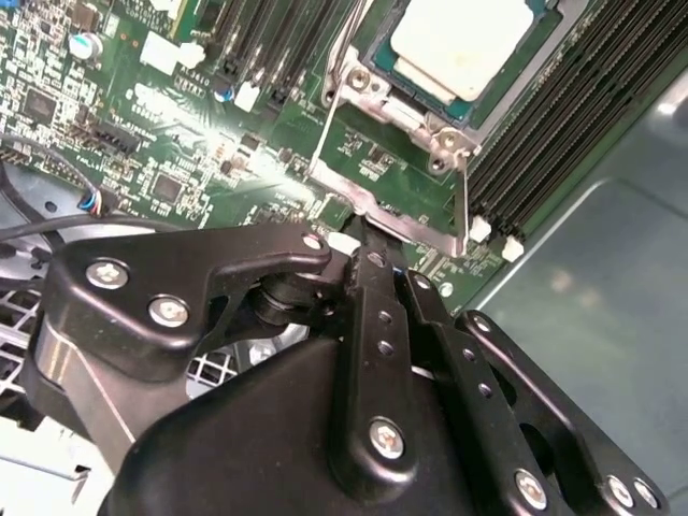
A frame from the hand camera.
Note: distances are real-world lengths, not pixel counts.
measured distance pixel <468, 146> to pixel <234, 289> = 0.133 m.
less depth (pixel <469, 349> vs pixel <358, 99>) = Pixel <469, 349>.
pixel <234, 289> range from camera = 0.093 m.
